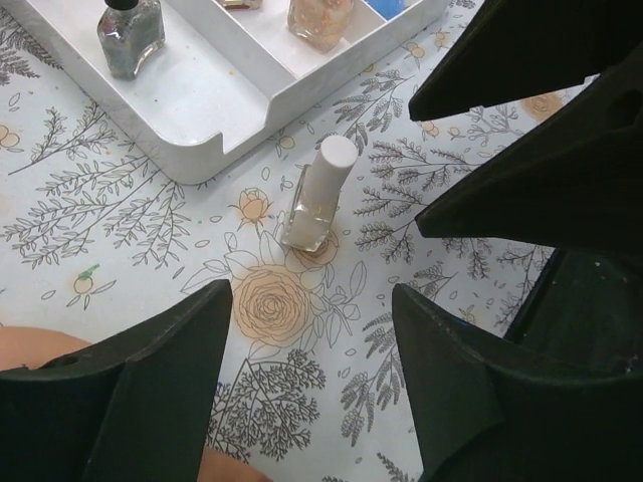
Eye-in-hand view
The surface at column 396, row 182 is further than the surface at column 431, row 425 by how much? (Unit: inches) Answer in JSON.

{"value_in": 5.6}

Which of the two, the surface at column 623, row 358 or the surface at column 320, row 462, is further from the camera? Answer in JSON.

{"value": "surface at column 623, row 358"}

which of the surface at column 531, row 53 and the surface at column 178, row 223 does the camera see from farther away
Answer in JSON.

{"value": "surface at column 178, row 223"}

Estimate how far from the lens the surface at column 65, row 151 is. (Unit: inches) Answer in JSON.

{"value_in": 7.9}

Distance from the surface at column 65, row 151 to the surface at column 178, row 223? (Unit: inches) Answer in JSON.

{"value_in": 2.7}

